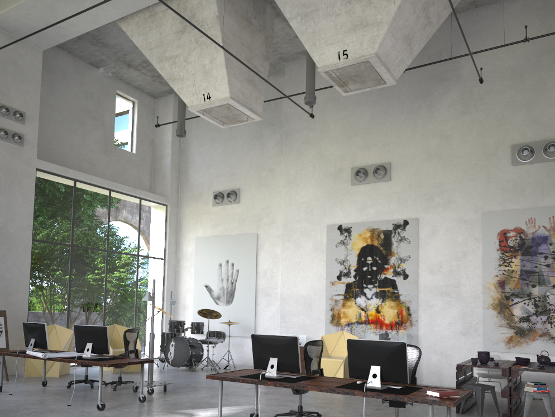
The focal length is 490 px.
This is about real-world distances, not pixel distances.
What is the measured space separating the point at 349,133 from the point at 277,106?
286 cm

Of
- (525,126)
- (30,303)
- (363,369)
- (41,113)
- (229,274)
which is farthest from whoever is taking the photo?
(30,303)

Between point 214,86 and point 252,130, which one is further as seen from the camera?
point 252,130

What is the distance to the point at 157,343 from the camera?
3473 centimetres

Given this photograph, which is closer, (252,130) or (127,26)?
(127,26)

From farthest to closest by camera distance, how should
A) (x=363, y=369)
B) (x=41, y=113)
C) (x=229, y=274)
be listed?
(x=229, y=274), (x=41, y=113), (x=363, y=369)

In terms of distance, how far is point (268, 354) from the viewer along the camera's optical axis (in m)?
6.18

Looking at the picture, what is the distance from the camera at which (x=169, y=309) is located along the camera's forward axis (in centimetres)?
1531

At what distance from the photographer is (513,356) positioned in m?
9.97

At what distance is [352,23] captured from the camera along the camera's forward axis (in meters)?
8.92

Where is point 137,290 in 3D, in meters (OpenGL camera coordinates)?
(-4.18, -2.43, -14.36)

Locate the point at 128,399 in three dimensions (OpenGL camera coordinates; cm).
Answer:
(-257, -327, -807)

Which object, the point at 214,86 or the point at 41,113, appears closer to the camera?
the point at 214,86

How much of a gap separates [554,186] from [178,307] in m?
10.9

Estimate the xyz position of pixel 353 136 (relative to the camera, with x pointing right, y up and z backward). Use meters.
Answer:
(1.93, 1.81, -12.93)

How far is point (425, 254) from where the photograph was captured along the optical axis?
11.4 m

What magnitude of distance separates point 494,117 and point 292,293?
6.34 m

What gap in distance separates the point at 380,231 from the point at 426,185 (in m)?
1.51

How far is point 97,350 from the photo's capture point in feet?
25.9

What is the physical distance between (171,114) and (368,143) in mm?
7024

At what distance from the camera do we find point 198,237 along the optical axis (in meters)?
15.6

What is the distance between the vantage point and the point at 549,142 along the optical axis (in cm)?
1043

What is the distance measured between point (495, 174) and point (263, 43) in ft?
19.3
